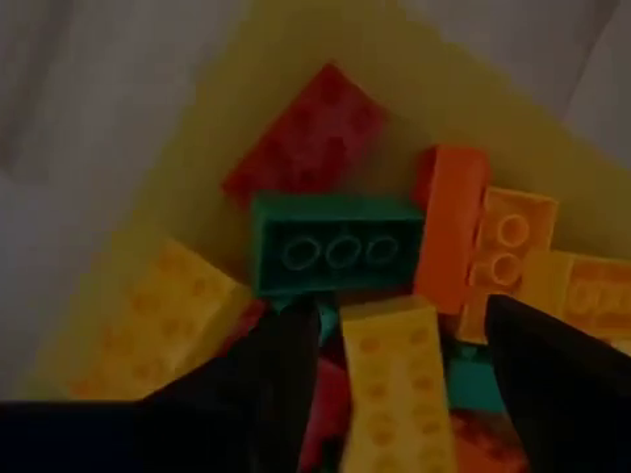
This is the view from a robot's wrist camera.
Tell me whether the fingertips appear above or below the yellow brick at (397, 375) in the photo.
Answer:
above
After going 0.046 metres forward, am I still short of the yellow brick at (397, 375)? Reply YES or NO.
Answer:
NO
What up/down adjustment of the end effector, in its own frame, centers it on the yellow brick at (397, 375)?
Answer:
down: 0.038 metres
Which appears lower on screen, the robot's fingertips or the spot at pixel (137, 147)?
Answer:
the robot's fingertips
